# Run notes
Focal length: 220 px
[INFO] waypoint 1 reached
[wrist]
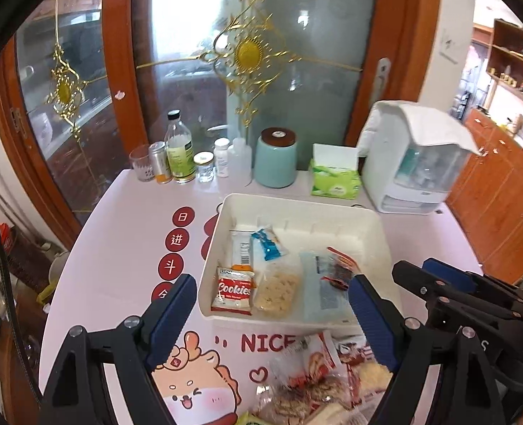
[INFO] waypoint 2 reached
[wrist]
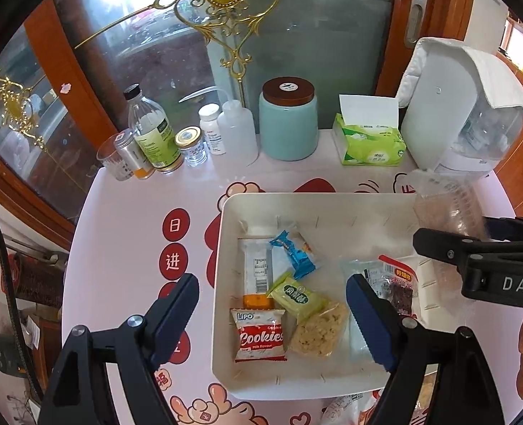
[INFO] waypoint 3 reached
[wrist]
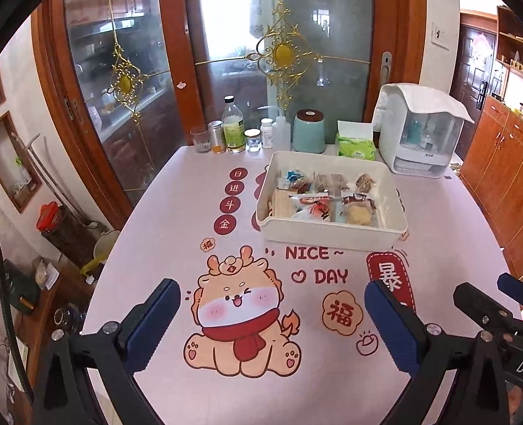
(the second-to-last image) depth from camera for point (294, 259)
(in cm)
About 28.9 cm from the camera.
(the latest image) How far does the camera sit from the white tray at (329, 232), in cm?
Close to 41.1 cm.
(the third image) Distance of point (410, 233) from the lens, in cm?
Looks like 45.6 cm.
